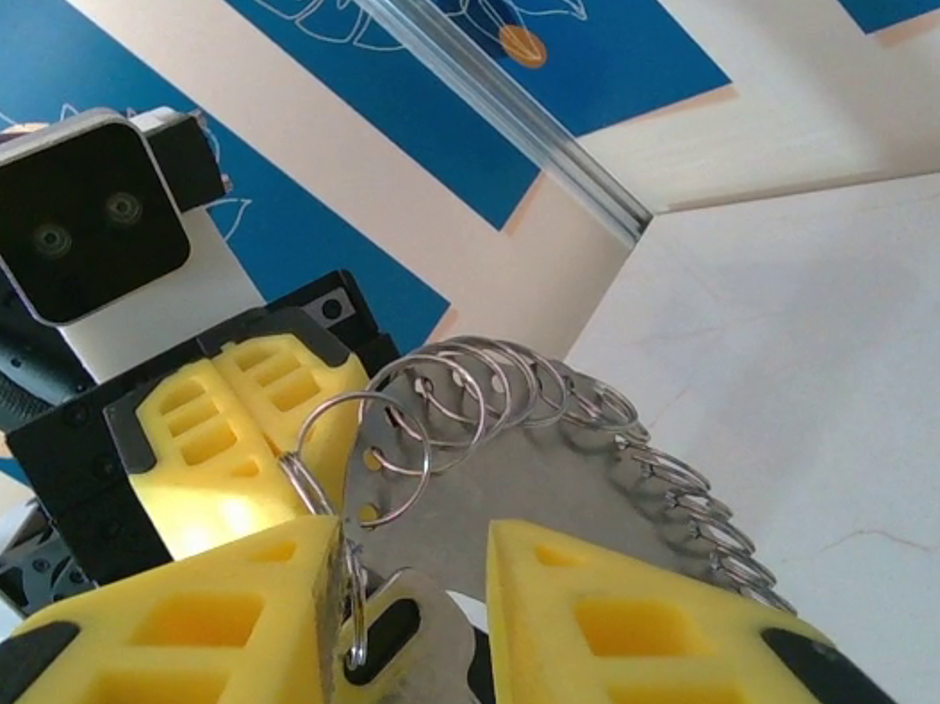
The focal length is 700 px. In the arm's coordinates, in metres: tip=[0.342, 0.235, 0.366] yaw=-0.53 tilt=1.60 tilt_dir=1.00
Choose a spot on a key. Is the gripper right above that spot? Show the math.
Key: pixel (380, 635)
Spot straight below the gripper: below the picture
Error right in the picture ~ -0.018 m
Error up in the picture ~ 0.003 m
Picture right, in the arm's axes = (cos(yaw), sin(yaw)) = (cos(-0.53), sin(-0.53)) = (0.863, -0.506)
Picture up, in the arm's axes = (-sin(yaw), cos(yaw)) = (0.506, 0.863)
Move = error right * picture right + error up * picture up = -0.018 * (0.863, -0.506) + 0.003 * (0.506, 0.863) = (-0.014, 0.012) m
Target = tip + move = (0.342, 0.235) + (-0.014, 0.012) = (0.328, 0.247) m
Length of the move = sqrt((-0.014)**2 + 0.012**2) = 0.018 m
Lined up (within 0.02 m)? 0.018 < 0.02, so yes
